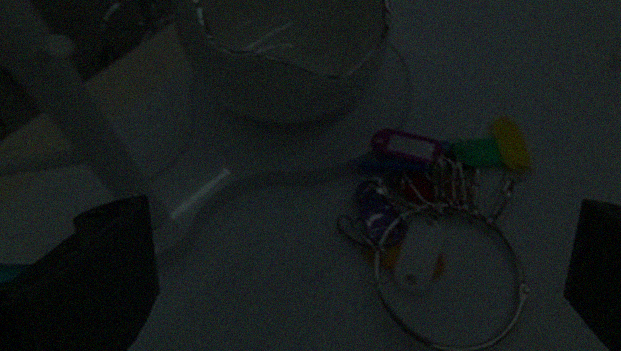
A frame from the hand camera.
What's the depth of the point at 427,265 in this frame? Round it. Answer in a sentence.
Seen from the camera, the point at 427,265 lies at a depth of 25 cm.
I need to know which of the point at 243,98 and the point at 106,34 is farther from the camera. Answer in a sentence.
Of the point at 243,98 and the point at 106,34, the one with the larger depth is the point at 106,34.
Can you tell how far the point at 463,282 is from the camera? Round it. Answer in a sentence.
The point at 463,282 has a depth from the camera of 24 cm.
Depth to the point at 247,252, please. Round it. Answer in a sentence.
Measured from the camera, the point at 247,252 is 26 cm away.
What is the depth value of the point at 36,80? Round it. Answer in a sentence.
Relative to the camera, the point at 36,80 sits at a depth of 17 cm.
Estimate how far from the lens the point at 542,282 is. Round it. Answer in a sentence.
The point at 542,282 appears at a camera distance of 24 cm.
